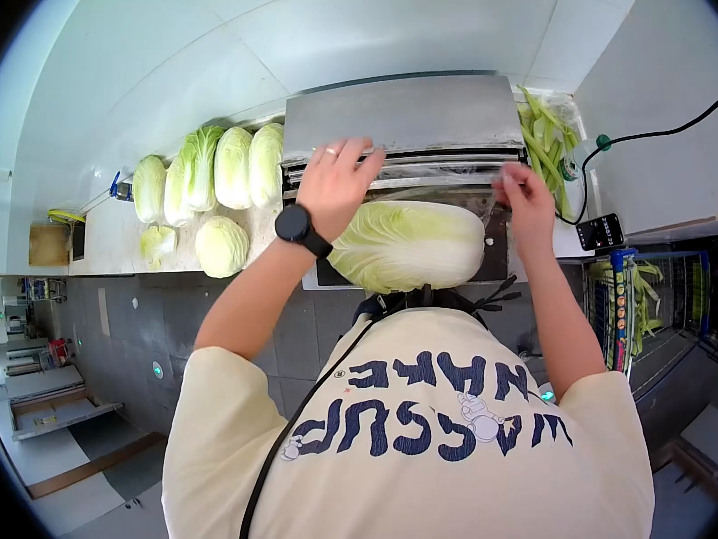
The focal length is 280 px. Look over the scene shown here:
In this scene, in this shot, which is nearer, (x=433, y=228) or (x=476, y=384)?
(x=476, y=384)

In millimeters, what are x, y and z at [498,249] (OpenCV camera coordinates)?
(272, -38, 490)

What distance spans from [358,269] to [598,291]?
0.894m

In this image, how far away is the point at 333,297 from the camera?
154.7 centimetres

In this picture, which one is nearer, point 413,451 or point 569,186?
point 413,451

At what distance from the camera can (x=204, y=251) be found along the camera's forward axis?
27.20 inches

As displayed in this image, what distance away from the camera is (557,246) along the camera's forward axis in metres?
0.560

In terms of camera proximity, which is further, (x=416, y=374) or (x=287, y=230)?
(x=287, y=230)

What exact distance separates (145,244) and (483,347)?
122.8 centimetres

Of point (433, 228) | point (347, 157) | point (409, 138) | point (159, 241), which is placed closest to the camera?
point (347, 157)

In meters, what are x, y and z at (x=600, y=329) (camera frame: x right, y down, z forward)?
(0.849, 0.223, 0.684)

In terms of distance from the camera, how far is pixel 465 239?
392 mm

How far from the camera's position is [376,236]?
0.396 meters

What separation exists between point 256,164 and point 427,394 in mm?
597

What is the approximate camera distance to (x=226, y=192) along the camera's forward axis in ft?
2.190

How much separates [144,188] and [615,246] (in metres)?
1.412

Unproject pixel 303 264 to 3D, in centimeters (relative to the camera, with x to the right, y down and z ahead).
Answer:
(-6.9, -0.7, 34.3)

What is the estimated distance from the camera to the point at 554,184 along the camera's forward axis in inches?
20.00

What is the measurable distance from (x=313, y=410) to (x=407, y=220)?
0.274 m

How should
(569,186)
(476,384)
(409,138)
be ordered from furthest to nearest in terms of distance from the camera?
(569,186), (409,138), (476,384)

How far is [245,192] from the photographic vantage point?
667mm

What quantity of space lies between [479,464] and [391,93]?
587mm

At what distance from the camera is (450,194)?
452 millimetres
